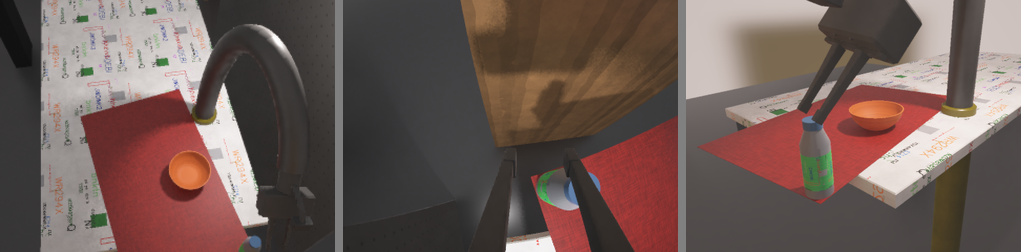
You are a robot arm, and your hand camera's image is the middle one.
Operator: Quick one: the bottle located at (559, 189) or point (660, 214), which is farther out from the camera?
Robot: point (660, 214)
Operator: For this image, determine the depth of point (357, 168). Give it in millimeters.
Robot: around 1084mm
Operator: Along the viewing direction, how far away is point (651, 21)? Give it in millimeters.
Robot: around 236mm
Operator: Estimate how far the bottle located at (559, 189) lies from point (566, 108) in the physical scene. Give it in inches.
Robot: around 20.8in
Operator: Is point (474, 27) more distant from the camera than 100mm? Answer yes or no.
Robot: yes
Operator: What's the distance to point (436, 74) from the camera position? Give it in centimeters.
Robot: around 133.1cm
